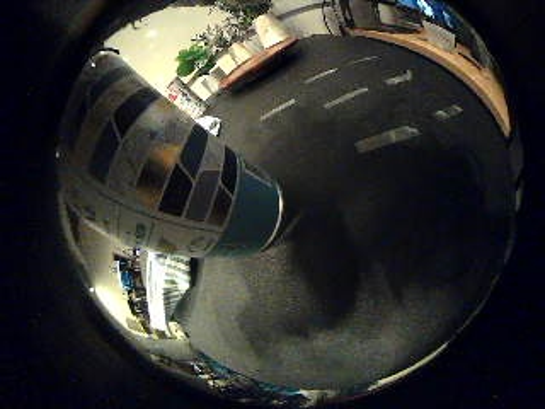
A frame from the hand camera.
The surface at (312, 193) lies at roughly 8 centimetres from the camera.
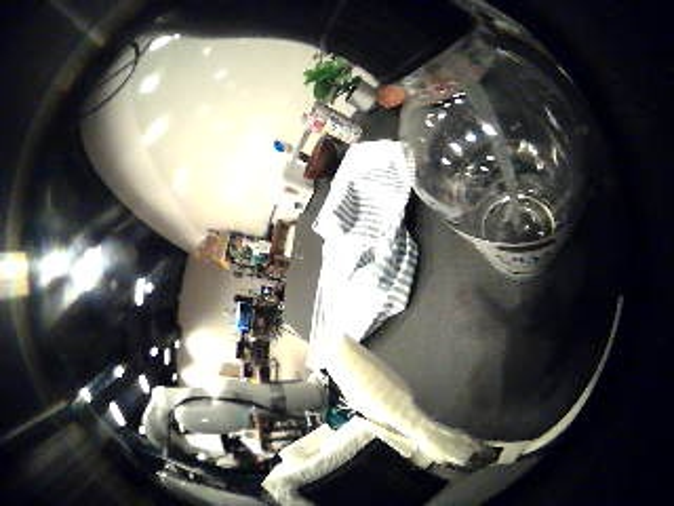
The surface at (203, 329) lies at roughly 422 centimetres from the camera.
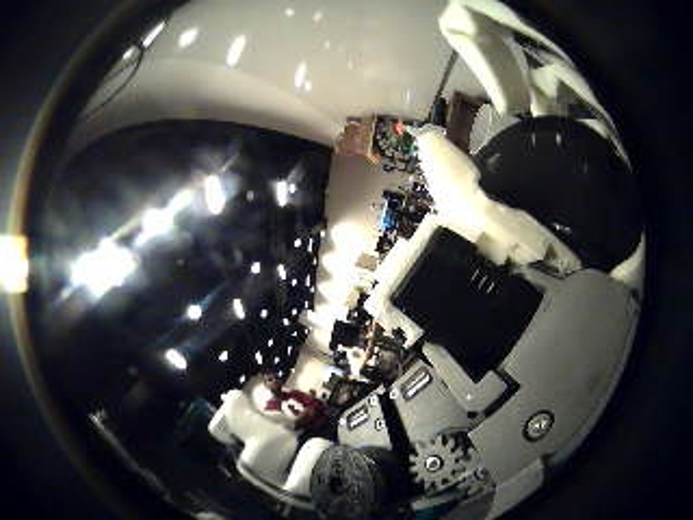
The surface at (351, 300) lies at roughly 633 centimetres from the camera.
